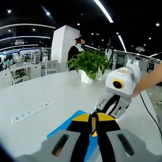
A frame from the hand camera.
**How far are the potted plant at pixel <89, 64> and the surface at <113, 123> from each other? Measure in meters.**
0.54 metres

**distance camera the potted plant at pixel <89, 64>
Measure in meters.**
0.57 metres

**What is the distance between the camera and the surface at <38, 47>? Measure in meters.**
4.55 metres

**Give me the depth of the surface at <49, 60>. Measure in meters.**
2.13 metres

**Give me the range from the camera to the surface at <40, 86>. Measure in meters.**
0.57 metres

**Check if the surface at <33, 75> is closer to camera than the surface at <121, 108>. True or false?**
false

